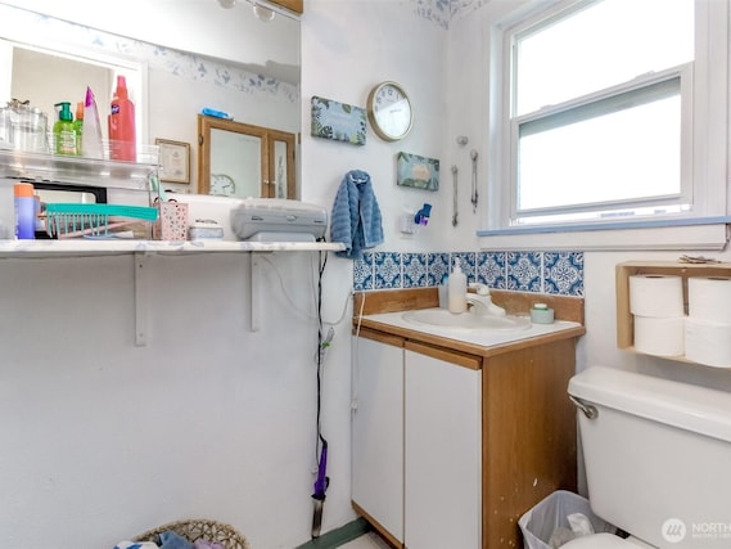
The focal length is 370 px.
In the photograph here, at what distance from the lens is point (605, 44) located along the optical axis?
1.37 meters

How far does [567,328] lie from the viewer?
49.6 inches

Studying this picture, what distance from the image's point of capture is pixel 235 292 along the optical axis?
50.9 inches

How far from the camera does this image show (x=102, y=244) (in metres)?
0.79

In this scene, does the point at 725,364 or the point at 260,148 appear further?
the point at 260,148

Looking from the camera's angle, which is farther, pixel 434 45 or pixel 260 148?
pixel 434 45

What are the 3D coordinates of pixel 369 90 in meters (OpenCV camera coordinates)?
(0.02, -0.79, 1.59)

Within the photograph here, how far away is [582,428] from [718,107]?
3.31 ft

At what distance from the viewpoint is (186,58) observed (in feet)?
3.90

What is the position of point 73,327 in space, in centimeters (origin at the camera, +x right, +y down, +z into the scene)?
(-82, 15, 104)

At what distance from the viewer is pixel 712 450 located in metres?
0.84

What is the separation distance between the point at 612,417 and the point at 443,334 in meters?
0.50

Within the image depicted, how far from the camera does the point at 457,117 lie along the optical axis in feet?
5.93

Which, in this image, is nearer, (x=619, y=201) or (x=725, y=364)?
(x=725, y=364)

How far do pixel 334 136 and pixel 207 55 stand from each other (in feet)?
1.64

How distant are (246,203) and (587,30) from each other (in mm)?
1466

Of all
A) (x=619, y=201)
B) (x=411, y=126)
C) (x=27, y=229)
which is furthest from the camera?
(x=411, y=126)

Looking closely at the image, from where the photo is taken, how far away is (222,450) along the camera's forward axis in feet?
4.18

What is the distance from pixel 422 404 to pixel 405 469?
0.27 m

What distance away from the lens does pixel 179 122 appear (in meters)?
1.17

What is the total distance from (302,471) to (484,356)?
902mm

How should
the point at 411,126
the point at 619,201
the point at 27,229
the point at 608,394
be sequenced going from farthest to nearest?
the point at 411,126, the point at 619,201, the point at 608,394, the point at 27,229

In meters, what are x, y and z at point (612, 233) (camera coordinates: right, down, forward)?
(0.84, -0.14, 1.25)
